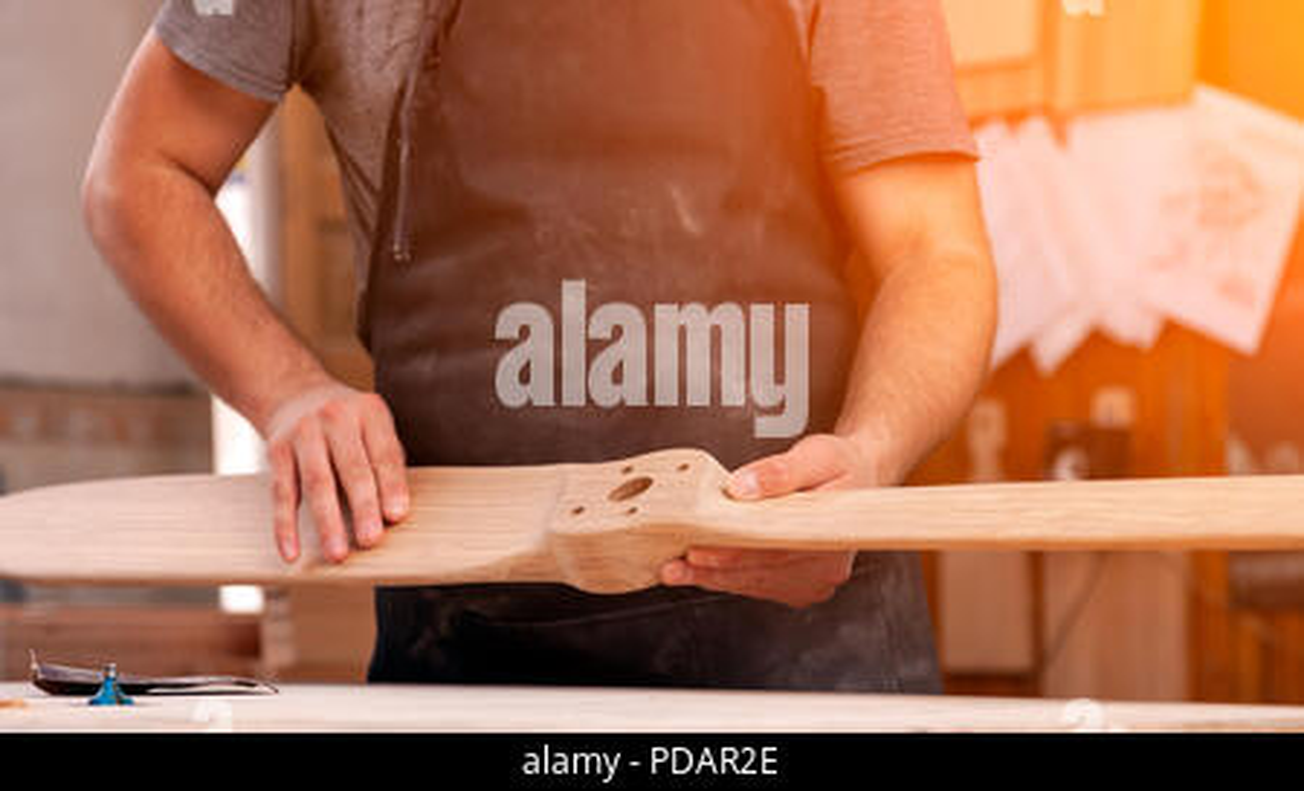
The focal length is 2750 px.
The hand tool on bench located at (137,682) sits 250 centimetres from the camera.
In this image, the depth of the point at (531,331) is roughly 291 centimetres.
Of the point at (369,94) and the point at (1091,525), nearest the camera position is the point at (1091,525).
The distance from the camera to the point at (847,247) is 309 centimetres.
